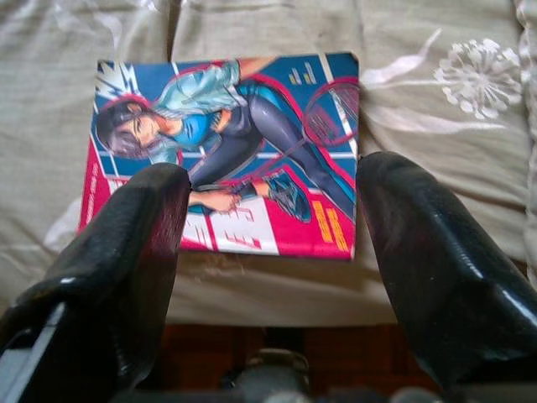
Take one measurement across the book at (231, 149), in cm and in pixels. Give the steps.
Physical size ≈ 20.6 cm
Edge pixels: (89, 143), (357, 156)
Size in pixels = √((357 − 89)² + (156 − 143)²) = 268 px
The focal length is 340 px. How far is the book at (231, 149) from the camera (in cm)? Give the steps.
Distance = focal length × physical size ÷ size in pixels = 340 × 20.6 ÷ 268 = 26.1 cm
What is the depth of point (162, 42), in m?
0.281
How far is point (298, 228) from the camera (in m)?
0.235
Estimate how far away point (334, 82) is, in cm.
24.1
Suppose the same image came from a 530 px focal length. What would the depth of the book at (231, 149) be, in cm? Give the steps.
Distance = focal length × physical size ÷ size in pixels = 530 × 20.6 ÷ 268 = 40.7 cm
